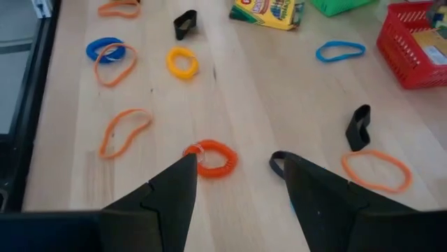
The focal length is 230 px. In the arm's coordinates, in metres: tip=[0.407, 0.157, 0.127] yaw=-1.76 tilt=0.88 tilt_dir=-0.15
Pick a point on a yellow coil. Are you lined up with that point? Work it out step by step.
Yellow coil: at (183, 62)
Going straight down, the gripper lands at: (238, 211)
Gap right in the image ≈ -0.075 m
Gap up in the image ≈ 0.201 m
Image right, in the arm's axes = (cos(yaw), sin(yaw)) = (cos(-1.76), sin(-1.76)) = (-0.188, -0.982)
Image up, in the arm's axes = (-sin(yaw), cos(yaw)) = (0.982, -0.188)
Move = gap right × image right + gap up × image up = -0.075 × (-0.188, -0.982) + 0.201 × (0.982, -0.188) = (0.211, 0.036) m
Goal = tip + move = (0.407, 0.157) + (0.211, 0.036) = (0.618, 0.193) m
Length of the move = √(0.211² + 0.036²) = 0.214 m
Lined up (within 0.02 m)? 0.214 ≥ 0.02, so no
